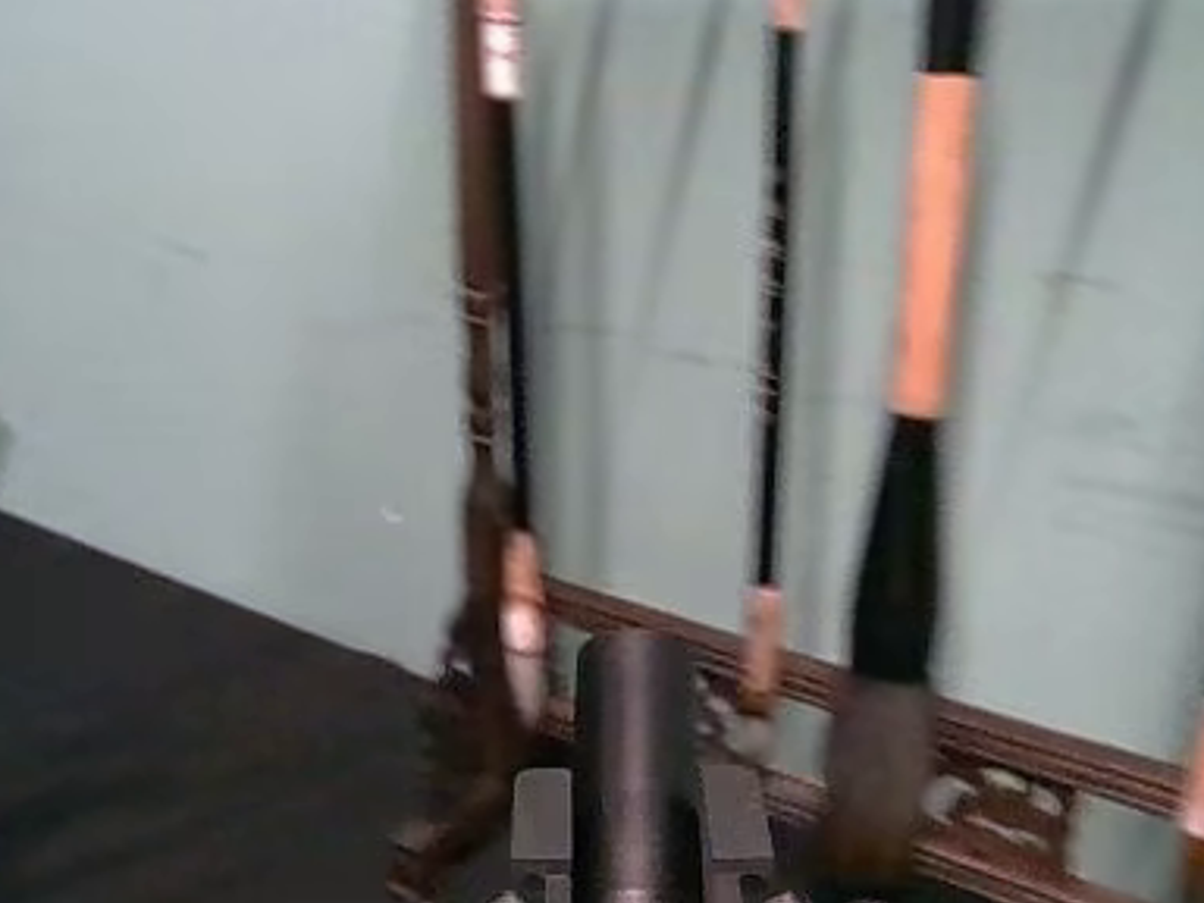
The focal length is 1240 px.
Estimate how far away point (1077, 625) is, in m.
0.375
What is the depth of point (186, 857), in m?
0.451
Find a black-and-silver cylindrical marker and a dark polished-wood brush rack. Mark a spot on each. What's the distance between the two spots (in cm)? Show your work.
Black-and-silver cylindrical marker: pixel (638, 851), depth: about 14.9 cm
Dark polished-wood brush rack: pixel (1001, 838), depth: about 35.0 cm
Offset in the image plane: about 13.2 cm
Depth offset = 35.0 - 14.9 = 20.1 cm
Straight-line distance = sqrt(offset in the image plane^2 + depth offset^2) = sqrt(13.2^2 + 20.1^2) = 24.0 cm
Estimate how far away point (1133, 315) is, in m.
0.338
